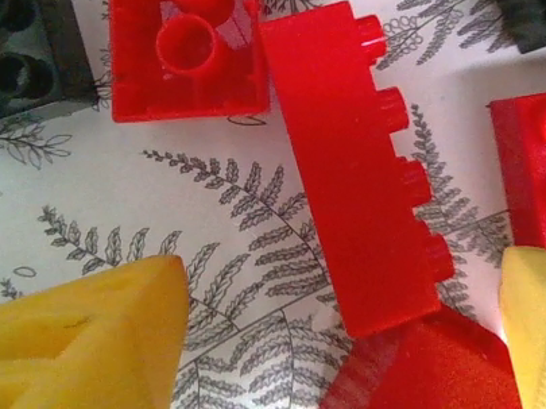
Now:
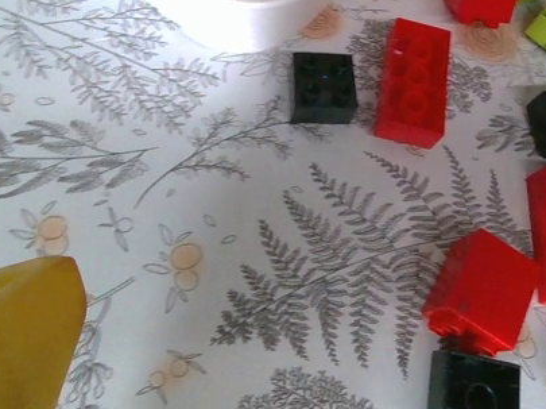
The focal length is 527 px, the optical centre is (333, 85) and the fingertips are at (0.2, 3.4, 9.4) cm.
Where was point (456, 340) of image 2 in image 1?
out of view
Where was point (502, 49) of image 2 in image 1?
out of view
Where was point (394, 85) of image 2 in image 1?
[135, 10]
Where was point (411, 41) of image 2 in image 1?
out of view
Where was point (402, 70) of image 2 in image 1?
out of view
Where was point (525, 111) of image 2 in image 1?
out of view
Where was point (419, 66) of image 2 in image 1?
out of view
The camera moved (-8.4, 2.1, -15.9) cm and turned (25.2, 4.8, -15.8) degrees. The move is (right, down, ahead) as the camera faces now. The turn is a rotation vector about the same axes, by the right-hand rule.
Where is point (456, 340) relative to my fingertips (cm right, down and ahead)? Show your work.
In image 1: out of view, so can't triangulate
Depth ~ 22.6 cm
Right of the camera = (x - centre x) * depth / focal length = (456 - 333) * 22.6 / 527 = 5.3 cm
Down from the camera = (y - centre y) * depth / focal length = (340 - 85) * 22.6 / 527 = 10.9 cm
Offset = (right, down, depth) - fingertips = (5.3, 10.9, 22.6) - (0.2, 3.4, 9.4) = (5.1, 7.5, 13.2) cm
Between the fingers? no
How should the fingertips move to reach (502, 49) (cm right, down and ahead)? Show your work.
In image 1: out of view, so can't triangulate
Depth ~ 31.8 cm
Right of the camera = (x - centre x) * depth / focal length = (502 - 333) * 31.8 / 527 = 10.2 cm
Down from the camera = (y - centre y) * depth / focal length = (49 - 85) * 31.8 / 527 = -2.2 cm
Offset = (right, down, depth) - fingertips = (10.2, -2.2, 31.8) - (0.2, 3.4, 9.4) = (10.0, -5.6, 22.4) cm
Between the fingers? no
